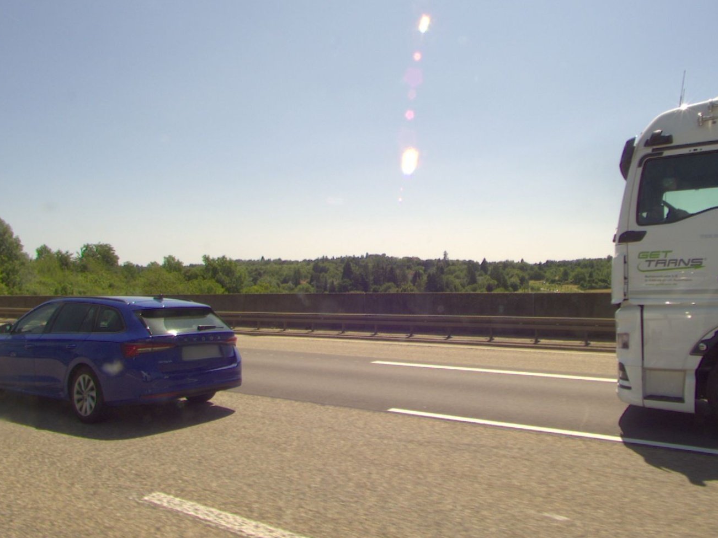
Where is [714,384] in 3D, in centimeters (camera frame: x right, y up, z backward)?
(416, -130, -610)

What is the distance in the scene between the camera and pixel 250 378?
687cm

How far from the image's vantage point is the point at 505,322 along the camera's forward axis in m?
15.1

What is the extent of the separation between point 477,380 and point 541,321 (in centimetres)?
596

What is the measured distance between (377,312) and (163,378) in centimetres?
1319

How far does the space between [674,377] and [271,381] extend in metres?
6.17

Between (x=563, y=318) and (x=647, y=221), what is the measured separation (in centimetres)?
990

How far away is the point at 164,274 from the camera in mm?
81375

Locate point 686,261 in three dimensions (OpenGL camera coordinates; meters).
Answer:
(3.50, 0.08, -5.63)

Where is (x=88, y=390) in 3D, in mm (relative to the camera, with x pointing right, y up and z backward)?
(-3137, -1366, -6428)

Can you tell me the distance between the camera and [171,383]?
596 centimetres

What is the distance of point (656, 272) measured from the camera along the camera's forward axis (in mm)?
5808

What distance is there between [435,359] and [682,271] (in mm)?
6921

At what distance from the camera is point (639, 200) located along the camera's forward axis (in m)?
5.96

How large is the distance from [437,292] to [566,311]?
4.11m

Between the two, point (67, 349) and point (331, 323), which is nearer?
point (67, 349)

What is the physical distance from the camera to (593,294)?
14.8 metres

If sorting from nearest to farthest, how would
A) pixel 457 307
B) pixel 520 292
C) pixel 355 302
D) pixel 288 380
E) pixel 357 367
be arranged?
1. pixel 288 380
2. pixel 357 367
3. pixel 520 292
4. pixel 457 307
5. pixel 355 302

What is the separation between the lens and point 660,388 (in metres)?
5.86

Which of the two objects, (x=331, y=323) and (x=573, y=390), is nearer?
(x=573, y=390)

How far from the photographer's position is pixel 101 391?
20.6 feet

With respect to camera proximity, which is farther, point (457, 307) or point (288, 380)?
point (457, 307)

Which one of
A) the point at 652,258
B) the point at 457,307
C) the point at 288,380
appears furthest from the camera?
the point at 457,307
